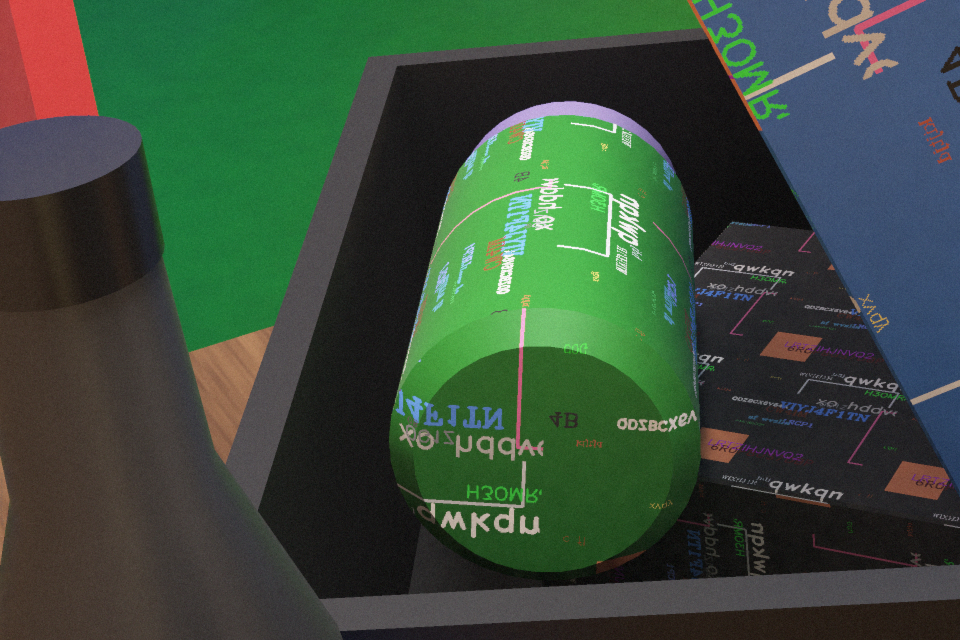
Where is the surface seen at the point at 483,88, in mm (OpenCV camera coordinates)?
(1, -72, 624)

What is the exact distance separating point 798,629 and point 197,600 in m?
0.114

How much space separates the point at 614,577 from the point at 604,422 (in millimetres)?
97

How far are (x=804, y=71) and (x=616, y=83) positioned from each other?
10.03 inches

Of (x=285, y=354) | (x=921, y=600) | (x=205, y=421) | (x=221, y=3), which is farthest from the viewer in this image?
(x=221, y=3)

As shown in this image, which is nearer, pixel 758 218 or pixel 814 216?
pixel 814 216

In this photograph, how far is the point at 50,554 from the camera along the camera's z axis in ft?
0.979

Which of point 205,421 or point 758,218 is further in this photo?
point 758,218

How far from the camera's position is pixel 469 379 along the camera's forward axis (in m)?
0.424

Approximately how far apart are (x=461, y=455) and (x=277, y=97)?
2663mm

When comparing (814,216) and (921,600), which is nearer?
(921,600)

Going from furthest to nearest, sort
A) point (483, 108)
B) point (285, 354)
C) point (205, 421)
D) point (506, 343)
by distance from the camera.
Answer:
point (483, 108), point (285, 354), point (506, 343), point (205, 421)

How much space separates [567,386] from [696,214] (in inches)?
8.90

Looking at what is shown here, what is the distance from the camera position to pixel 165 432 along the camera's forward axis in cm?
29.5

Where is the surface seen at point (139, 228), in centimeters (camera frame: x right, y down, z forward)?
(-4.8, -1.3, 28.4)

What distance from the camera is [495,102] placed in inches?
24.62

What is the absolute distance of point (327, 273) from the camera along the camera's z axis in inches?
19.59

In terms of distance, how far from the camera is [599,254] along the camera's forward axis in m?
0.451

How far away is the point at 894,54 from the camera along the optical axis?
36.3 centimetres

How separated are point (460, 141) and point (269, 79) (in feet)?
8.315

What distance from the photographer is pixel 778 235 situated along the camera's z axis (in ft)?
1.948

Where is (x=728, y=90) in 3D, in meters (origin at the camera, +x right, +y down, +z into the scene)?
(0.076, -0.070, 0.618)

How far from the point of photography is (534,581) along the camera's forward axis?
574 millimetres
